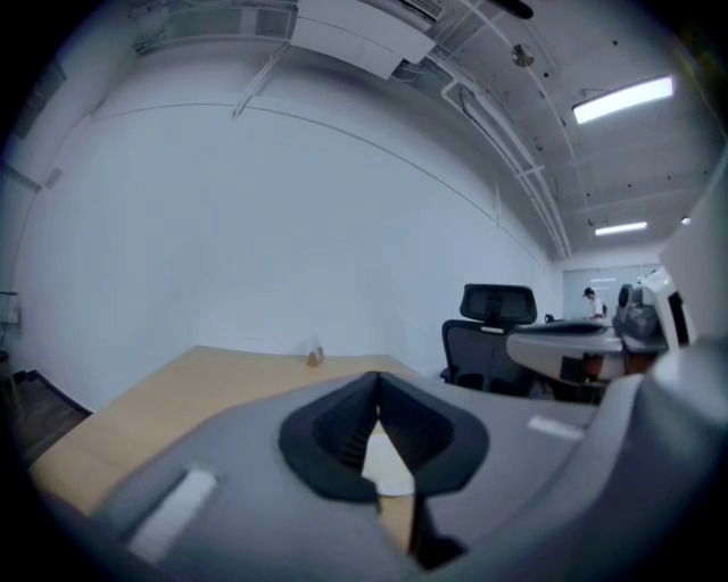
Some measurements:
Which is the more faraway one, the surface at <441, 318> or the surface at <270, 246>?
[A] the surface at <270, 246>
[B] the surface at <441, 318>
B
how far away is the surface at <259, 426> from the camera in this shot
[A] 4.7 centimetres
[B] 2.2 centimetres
A
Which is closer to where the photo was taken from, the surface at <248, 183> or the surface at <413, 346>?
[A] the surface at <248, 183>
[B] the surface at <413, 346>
A
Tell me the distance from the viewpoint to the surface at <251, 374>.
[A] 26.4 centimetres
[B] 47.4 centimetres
B
